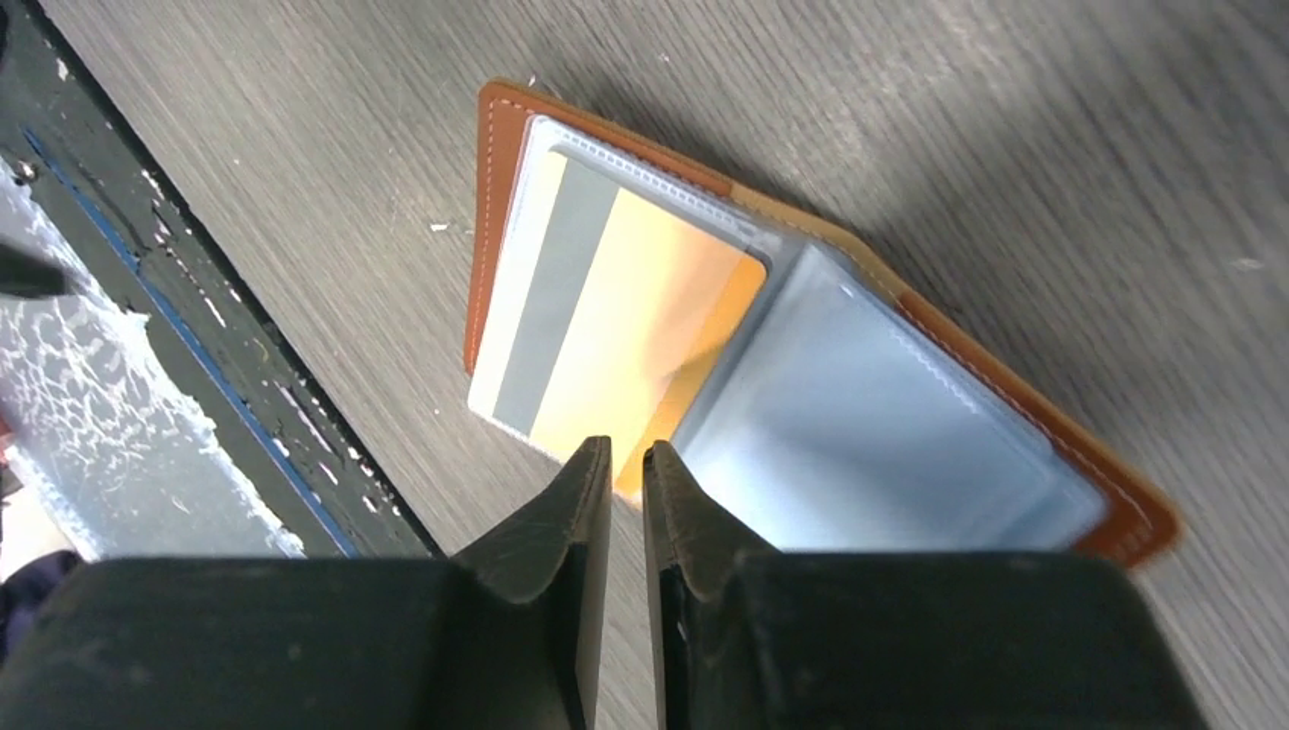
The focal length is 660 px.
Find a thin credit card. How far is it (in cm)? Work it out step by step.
Position in the image: (623, 292)
Edge pixels: (498, 269), (702, 384)
Size in pixels = sqrt((702 - 498)**2 + (384 - 269)**2) = 234 px
Actual size ~ 5.8 cm
Depth = focal length * actual size / size in pixels = 660 * 5.8 / 234 = 16.4 cm
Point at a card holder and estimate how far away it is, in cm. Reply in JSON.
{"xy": [1134, 528], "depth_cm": 10.1}
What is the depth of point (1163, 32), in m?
0.099
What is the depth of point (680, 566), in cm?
7.5
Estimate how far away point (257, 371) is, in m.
0.295
